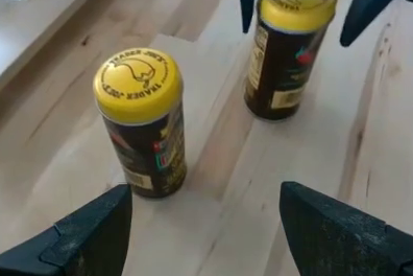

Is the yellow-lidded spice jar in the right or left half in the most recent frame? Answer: left
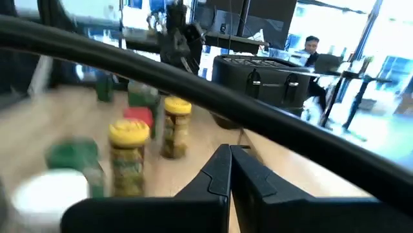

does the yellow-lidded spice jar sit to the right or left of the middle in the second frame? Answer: left
